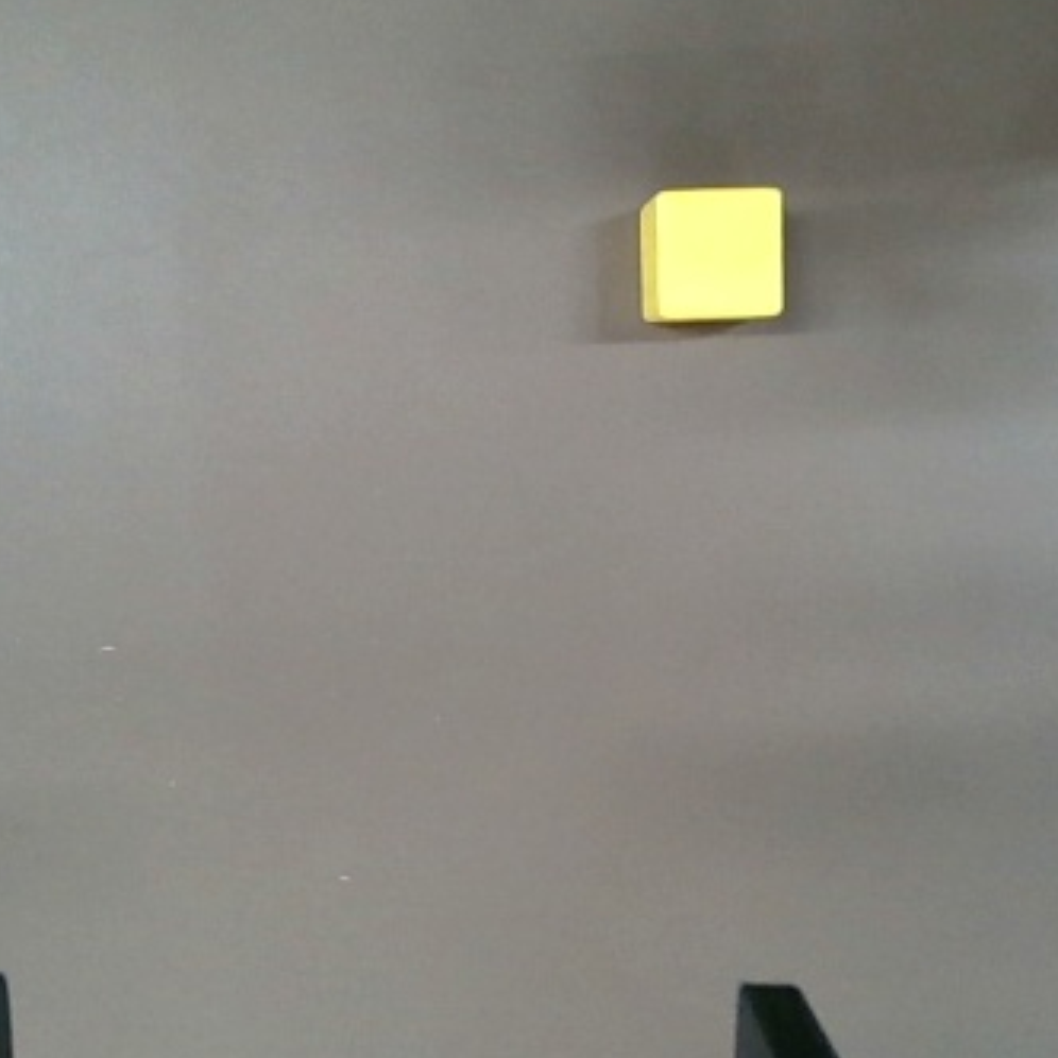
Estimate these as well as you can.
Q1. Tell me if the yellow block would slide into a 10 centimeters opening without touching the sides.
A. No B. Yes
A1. B

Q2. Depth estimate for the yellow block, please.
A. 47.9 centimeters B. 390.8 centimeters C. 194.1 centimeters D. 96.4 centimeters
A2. A

